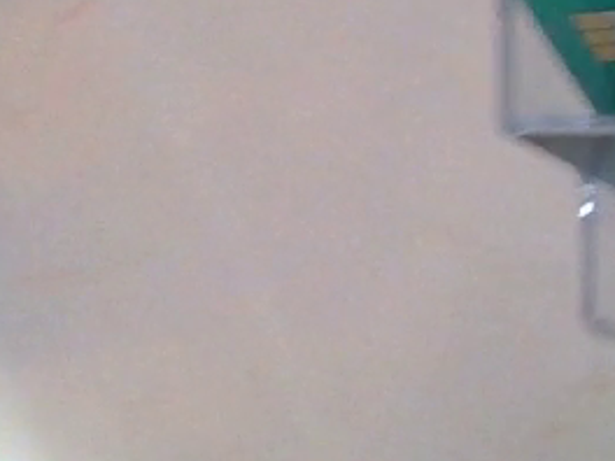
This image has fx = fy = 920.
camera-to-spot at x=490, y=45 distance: 162 millimeters
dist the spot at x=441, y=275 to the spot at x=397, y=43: 46 millimeters
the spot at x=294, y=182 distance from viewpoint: 196 millimeters
